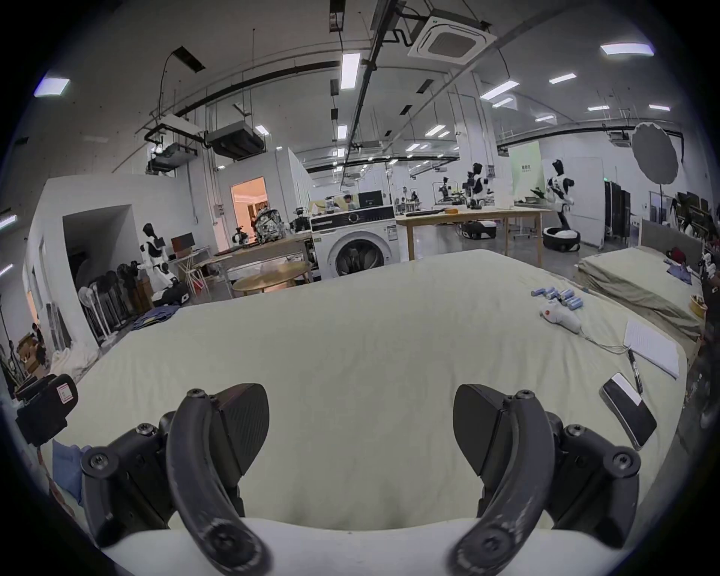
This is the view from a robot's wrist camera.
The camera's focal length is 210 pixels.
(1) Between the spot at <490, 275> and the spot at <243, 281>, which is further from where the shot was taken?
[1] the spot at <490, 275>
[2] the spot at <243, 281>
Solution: [2] the spot at <243, 281>
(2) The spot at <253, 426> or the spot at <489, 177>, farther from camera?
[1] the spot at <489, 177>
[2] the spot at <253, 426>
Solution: [1] the spot at <489, 177>
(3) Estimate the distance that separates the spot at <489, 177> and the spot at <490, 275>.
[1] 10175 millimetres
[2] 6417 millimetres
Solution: [2] 6417 millimetres
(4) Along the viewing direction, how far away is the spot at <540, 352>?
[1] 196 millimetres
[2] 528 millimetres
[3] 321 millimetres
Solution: [3] 321 millimetres
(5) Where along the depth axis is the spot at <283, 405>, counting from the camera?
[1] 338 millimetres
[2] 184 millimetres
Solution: [1] 338 millimetres
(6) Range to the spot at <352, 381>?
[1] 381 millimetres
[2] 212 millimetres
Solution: [1] 381 millimetres
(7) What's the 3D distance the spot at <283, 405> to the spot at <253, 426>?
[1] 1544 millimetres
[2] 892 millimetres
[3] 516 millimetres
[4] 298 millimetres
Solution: [4] 298 millimetres
